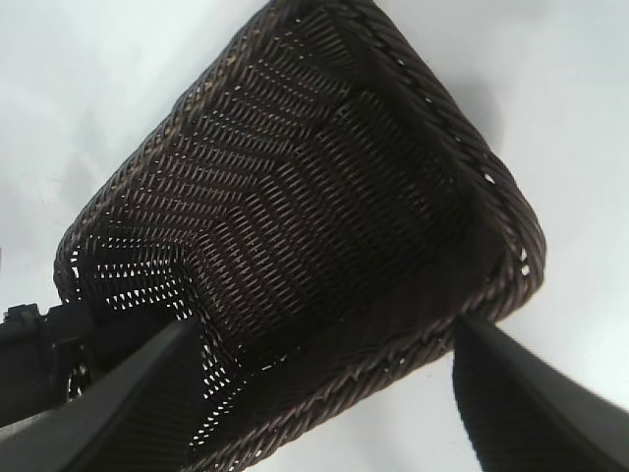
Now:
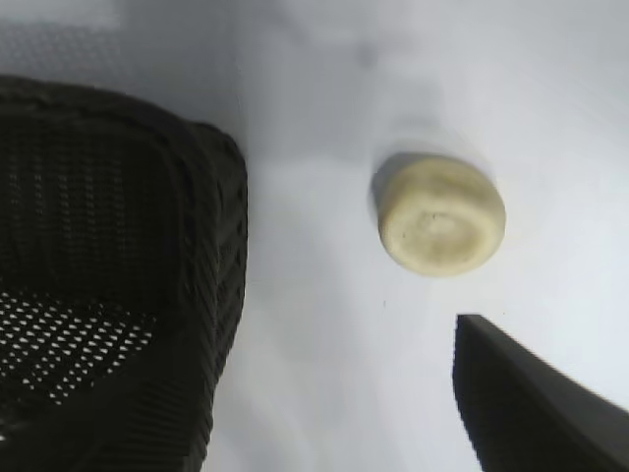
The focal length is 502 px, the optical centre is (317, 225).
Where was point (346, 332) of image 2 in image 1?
out of view
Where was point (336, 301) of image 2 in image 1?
out of view
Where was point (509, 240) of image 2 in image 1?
out of view
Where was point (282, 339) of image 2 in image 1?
out of view
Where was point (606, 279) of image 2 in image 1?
out of view
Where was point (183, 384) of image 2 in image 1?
on the gripper
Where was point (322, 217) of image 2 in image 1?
out of view
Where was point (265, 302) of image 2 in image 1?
out of view
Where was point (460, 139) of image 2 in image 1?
out of view
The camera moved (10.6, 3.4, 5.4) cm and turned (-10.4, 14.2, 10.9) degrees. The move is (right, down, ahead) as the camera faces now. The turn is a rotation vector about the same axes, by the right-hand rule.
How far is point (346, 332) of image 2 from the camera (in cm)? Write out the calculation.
In image 1: out of view, so can't triangulate
Estimated depth ≈ 28.7 cm
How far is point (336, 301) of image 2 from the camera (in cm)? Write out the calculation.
In image 1: out of view, so can't triangulate
Estimated depth ≈ 28.4 cm
